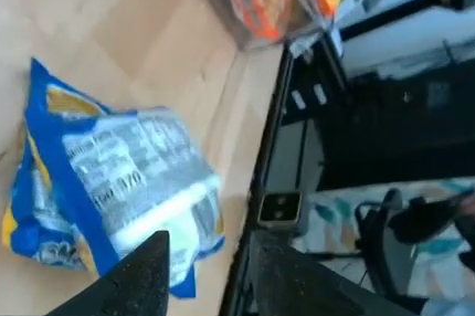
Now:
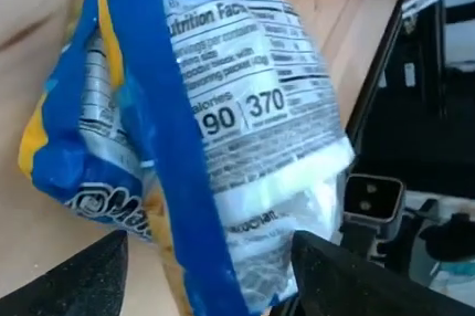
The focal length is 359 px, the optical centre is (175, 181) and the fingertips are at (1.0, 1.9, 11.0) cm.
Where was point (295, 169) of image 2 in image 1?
[155, 211]
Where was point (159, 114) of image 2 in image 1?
[72, 200]
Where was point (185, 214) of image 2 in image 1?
[98, 250]
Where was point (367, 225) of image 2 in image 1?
[282, 229]
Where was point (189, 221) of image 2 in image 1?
[101, 253]
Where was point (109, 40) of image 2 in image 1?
[40, 164]
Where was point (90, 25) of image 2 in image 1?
[29, 156]
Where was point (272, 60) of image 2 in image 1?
[129, 156]
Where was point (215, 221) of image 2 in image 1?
[113, 251]
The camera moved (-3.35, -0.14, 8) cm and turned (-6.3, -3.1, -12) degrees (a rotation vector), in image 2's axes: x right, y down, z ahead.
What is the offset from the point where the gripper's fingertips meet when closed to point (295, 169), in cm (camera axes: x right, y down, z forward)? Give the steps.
Match in image 1: (155, 211)
Lens distortion: small
With the camera's turn undone = (155, 211) rotated by (6.3, 3.1, 12) degrees = (173, 169)
Shift in x = 173 − 295 = -122 px
Pixels from centre = 173 − 175 = -2 px
Depth = (focal length × move right − pixels from centre × move ahead) / shift = (359 × (-3.35) − (-2) × 8) / (-122) = (-1202.65 − (-16)) / (-122) = -1186.65 / (-122) = 9.7 cm
Right of the camera = (x − centre x) × depth / focal length = (295 − 175) × 9.7 / 359 = 3.2 cm
Down from the camera = (y − centre y) × depth / focal length = (169 − 181) × 9.7 / 359 = -0.3 cm
From the fingertips = (right, down, depth) − fingertips = (3.2, -0.3, 9.7) − (1.0, 1.9, 11.0) = (2.2, -2.2, -1.3) cm
Between the fingers? no
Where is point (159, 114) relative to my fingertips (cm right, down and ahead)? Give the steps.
Match in image 1: (72, 200)
Lens distortion: small
With the camera's turn undone = (72, 200) rotated by (6.3, 3.1, 12) degrees = (95, 141)
Shift in x = 95 − 159 = -64 px
Pixels from centre = 95 − 175 = -80 px
Depth = (focal length × move right − pixels from centre × move ahead) / shift = (359 × (-3.35) − (-80) × 8) / (-64) = (-1202.65 − (-640)) / (-64) = -562.65 / (-64) = 8.8 cm
Right of the camera = (x − centre x) × depth / focal length = (159 − 175) × 8.8 / 359 = -0.4 cm
Down from the camera = (y − centre y) × depth / focal length = (114 − 181) × 8.8 / 359 = -1.6 cm
From the fingertips = (right, down, depth) − fingertips = (-0.4, -1.6, 8.8) − (1.0, 1.9, 11.0) = (-1.4, -3.5, -2.2) cm
Between the fingers? no
